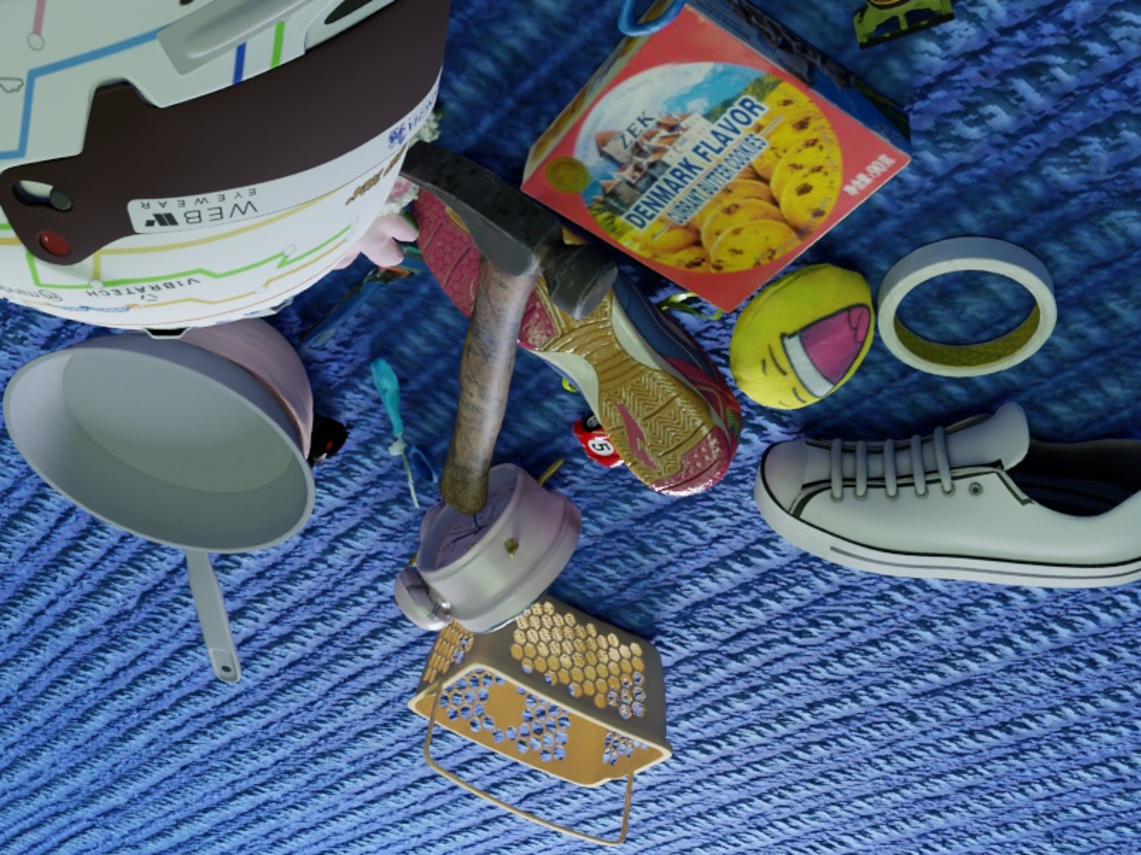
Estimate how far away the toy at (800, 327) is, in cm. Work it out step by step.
Edges: (803, 267), (802, 407)
Actual size ≈ 8.0 cm
Apparent size = √((803 - 802)² + (407 - 267)²) = 140 px
Focal length ≈ 1300 px
Depth = focal length × actual size / apparent size = 1300 × 8.0 / 140 = 74.3 cm
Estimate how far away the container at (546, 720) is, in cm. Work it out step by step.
Edges: (430, 650), (668, 759)
Actual size ≈ 20.7 cm
Apparent size = √((668 - 430)² + (759 - 650)²) = 262 px
Depth = focal length × actual size / apparent size = 1300 × 20.7 / 262 = 102.7 cm
